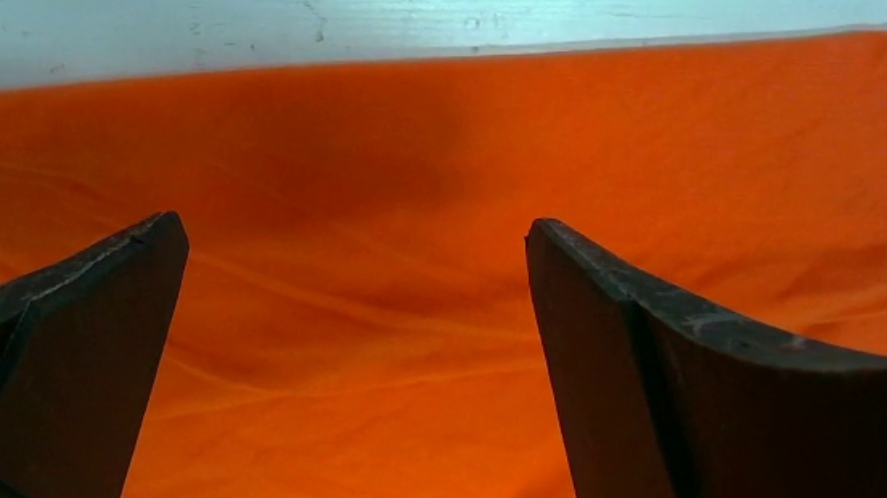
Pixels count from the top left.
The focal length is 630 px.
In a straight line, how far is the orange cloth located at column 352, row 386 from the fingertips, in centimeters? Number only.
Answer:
7.8
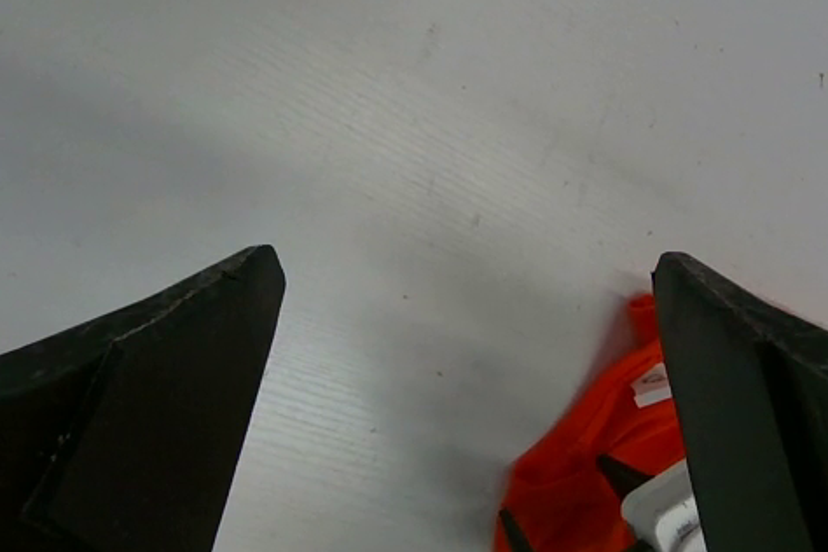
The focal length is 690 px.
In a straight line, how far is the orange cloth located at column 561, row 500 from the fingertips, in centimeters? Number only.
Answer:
29.3
